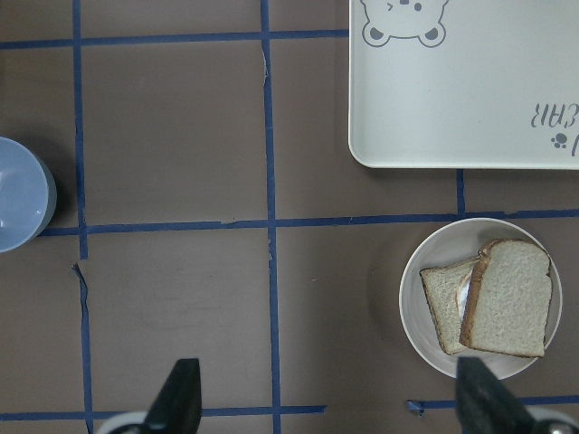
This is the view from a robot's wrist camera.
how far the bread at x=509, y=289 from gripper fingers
about 403 millimeters
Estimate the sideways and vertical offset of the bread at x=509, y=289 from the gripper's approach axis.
right: 236 millimeters, down: 61 millimeters
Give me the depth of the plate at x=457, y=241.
about 524 millimeters
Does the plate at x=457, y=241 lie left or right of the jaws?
right
